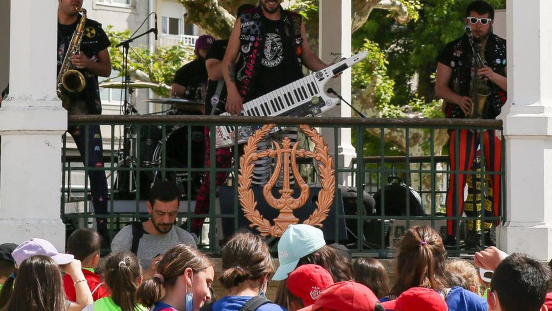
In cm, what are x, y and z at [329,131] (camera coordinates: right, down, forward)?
(59, -27, 2031)

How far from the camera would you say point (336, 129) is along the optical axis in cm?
1431

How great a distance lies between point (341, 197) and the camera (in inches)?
574

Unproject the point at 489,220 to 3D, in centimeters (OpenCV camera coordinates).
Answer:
(167, 51, 1451)

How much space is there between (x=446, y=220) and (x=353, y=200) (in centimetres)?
236

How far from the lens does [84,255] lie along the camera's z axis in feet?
35.7

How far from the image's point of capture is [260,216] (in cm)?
1416

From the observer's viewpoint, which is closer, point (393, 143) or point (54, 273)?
point (54, 273)

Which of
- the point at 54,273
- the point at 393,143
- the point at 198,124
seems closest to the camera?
the point at 54,273

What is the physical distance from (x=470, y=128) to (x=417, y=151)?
83.7ft

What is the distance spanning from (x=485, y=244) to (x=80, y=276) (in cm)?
565

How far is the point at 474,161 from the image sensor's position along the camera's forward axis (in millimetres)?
15090

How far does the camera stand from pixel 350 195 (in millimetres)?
16616

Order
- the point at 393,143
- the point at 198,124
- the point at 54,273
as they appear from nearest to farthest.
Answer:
the point at 54,273 < the point at 198,124 < the point at 393,143

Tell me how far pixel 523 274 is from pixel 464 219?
22.0 feet

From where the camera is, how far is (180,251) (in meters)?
8.68

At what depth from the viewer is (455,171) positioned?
47.0 ft

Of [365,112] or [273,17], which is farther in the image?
[365,112]

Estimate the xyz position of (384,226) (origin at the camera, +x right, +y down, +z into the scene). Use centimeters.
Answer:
(84, 55, 1437)

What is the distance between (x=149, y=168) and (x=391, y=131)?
23.2 meters

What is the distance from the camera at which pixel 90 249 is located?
429 inches

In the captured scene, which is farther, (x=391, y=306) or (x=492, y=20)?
(x=492, y=20)

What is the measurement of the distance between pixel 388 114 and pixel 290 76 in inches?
1009
